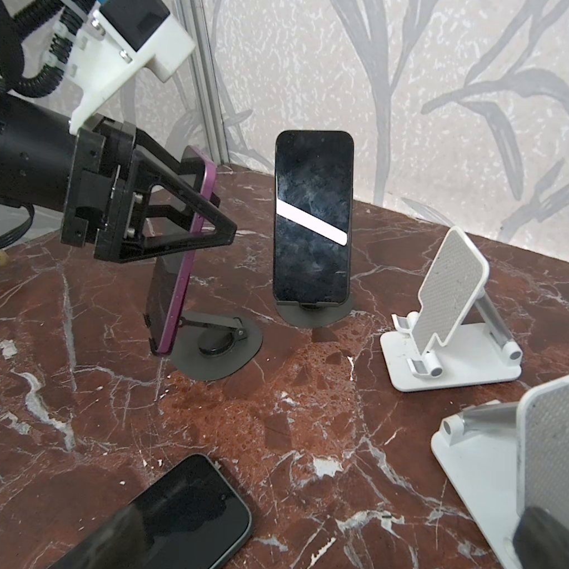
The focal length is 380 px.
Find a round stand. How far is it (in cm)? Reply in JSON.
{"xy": [307, 317], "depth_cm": 38.9}
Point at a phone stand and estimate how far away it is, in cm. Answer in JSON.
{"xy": [437, 352], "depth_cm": 30.4}
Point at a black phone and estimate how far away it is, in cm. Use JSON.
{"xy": [314, 155], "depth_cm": 34.0}
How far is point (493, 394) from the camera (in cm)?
30.6
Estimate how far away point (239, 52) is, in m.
0.66
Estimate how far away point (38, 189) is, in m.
0.23
